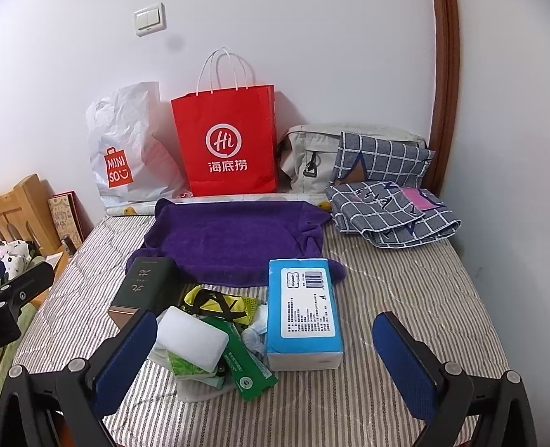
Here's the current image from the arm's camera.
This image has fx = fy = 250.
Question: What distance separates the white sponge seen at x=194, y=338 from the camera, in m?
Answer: Approximately 0.254 m.

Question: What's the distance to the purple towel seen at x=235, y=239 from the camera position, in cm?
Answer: Approximately 50.9 cm.

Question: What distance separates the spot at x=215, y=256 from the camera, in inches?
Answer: 18.5 in, roughly.

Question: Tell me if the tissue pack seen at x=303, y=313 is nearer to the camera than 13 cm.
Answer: No

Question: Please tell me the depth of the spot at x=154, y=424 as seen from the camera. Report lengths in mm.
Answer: Roughly 217 mm.

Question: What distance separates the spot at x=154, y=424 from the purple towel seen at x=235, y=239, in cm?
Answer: About 37.2 cm, straight-line.

